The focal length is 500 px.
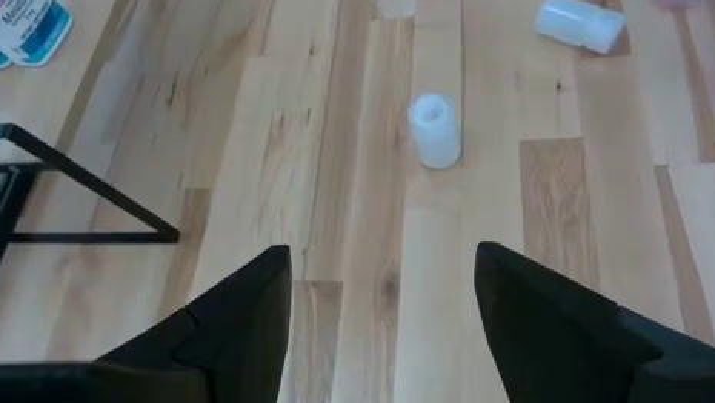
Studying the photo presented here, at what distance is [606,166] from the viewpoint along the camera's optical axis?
0.369 m

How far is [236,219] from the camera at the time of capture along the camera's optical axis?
17.02 inches

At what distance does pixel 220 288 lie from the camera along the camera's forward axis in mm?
82

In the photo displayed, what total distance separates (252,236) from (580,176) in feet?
0.858

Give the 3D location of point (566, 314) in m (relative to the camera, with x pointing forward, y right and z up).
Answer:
(0.073, 0.030, -0.016)

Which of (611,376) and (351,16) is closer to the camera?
(611,376)

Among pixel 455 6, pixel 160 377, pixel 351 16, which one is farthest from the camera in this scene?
pixel 351 16

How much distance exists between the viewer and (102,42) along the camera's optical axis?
35.4cm

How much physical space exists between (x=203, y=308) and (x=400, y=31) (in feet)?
1.451

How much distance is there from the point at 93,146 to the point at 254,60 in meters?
0.197

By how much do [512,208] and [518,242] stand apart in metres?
0.027

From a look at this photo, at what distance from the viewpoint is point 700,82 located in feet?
1.237

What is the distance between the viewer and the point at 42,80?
0.347 metres

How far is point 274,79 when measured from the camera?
0.489m

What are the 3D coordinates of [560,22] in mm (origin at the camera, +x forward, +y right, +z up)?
(404, 165, 146)

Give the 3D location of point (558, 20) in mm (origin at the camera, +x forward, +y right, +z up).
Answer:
(404, 163, 147)

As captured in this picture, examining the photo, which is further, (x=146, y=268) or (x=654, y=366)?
(x=146, y=268)

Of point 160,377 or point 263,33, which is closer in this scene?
point 160,377

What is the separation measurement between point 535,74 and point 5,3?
39.8 centimetres

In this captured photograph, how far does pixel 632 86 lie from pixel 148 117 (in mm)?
452

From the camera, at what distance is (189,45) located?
546 millimetres

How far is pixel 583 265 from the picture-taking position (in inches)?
13.58

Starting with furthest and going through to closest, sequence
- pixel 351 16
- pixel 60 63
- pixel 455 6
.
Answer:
pixel 351 16, pixel 455 6, pixel 60 63
